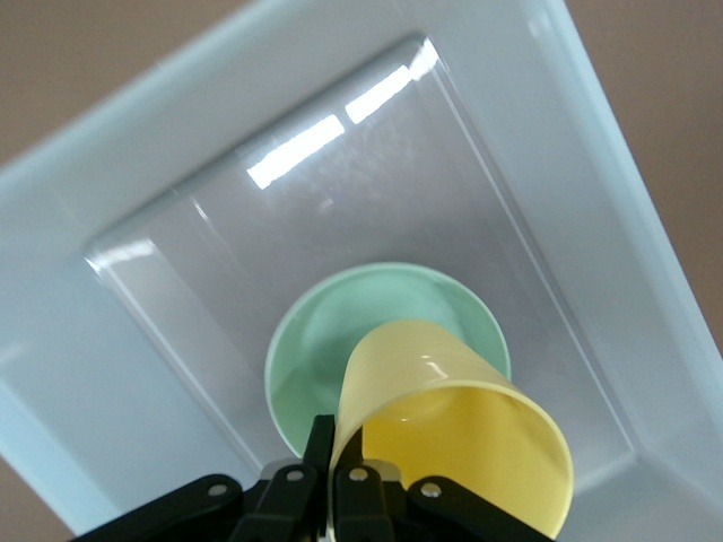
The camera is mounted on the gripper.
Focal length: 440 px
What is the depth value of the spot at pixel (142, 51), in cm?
That's 22.2 cm.

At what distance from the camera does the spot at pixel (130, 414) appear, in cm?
21.3 cm.

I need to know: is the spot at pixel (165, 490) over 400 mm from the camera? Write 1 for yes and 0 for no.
0

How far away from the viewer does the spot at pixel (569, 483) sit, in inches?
Somewhere near 5.8 in.

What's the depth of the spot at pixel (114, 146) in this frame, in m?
About 0.153 m.

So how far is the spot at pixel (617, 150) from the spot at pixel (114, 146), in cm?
About 21.2 cm, straight-line.

